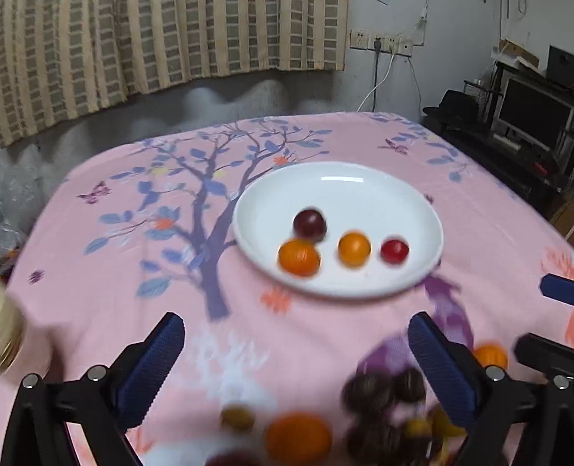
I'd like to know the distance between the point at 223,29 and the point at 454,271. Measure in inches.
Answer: 36.3
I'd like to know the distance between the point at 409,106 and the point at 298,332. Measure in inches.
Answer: 51.5
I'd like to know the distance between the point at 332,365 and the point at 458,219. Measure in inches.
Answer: 11.6
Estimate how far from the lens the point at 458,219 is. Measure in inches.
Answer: 14.0
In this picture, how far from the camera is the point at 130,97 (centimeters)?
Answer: 80.4
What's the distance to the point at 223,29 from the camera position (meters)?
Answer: 0.701
